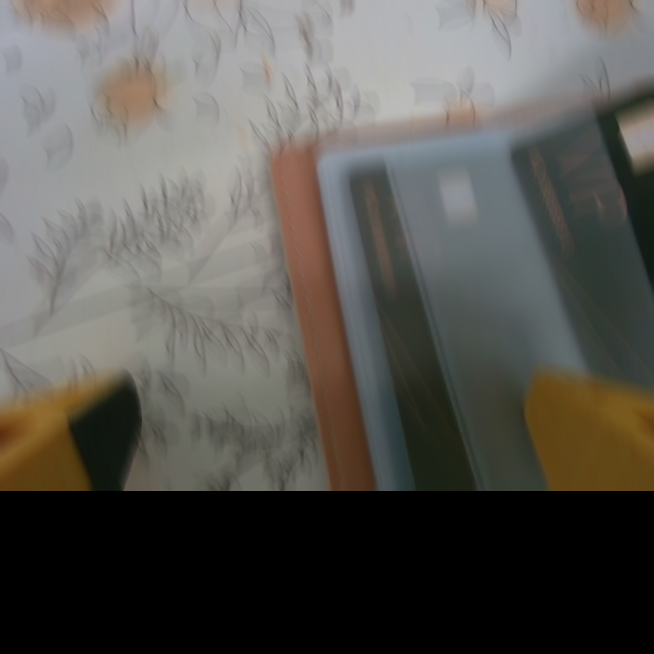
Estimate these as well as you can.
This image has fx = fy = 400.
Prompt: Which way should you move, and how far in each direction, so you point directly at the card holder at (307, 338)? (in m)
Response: 0.006 metres left and 0.006 metres up should do it.

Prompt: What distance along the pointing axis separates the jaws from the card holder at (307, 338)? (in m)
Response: Something like 0.013 metres.

